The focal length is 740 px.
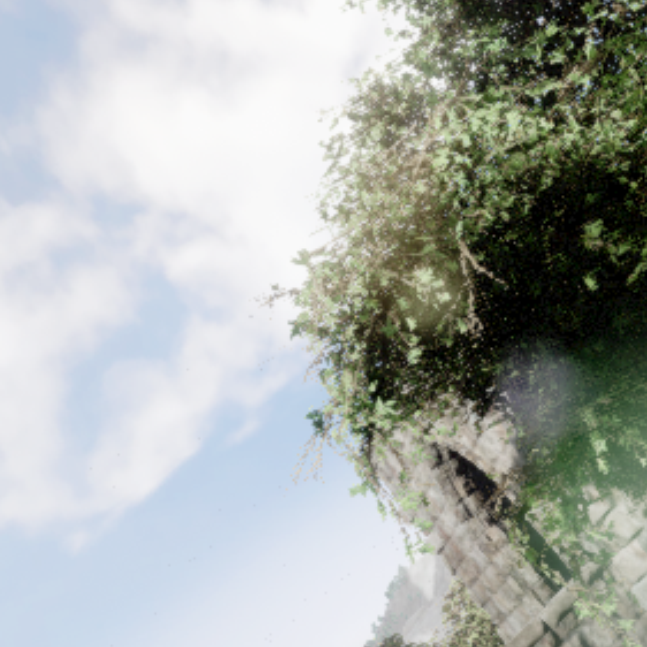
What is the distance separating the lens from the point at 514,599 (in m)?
11.9

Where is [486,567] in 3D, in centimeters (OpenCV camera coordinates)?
(291, 424, 1229)

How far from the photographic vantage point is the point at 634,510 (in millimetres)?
7361

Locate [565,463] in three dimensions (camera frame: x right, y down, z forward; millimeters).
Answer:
(2094, 1207, 5955)

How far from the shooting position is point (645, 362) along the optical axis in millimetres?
6209

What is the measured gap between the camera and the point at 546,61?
659 cm

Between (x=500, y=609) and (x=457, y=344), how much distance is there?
8.92m

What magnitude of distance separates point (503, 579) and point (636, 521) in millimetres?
4383

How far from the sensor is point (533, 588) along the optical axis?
37.2 feet

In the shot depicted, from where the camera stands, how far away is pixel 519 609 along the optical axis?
11.9 meters

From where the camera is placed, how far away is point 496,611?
42.0 ft

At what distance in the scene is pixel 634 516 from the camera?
812 centimetres

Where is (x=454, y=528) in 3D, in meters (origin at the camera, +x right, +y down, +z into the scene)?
(2.42, 3.64, 12.72)

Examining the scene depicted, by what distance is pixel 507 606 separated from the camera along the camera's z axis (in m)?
12.3
